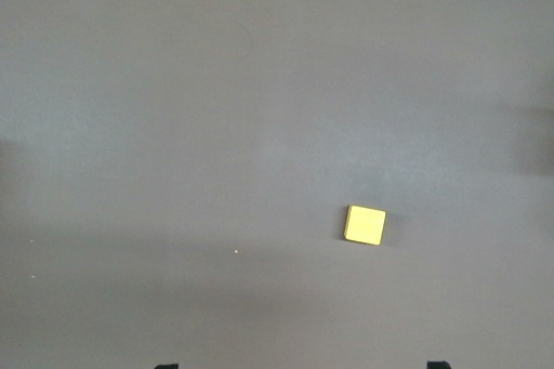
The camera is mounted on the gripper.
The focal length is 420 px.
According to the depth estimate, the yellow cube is 60.7 cm from the camera.
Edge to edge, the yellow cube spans 5.3 cm.
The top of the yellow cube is 4.0 cm above the table.
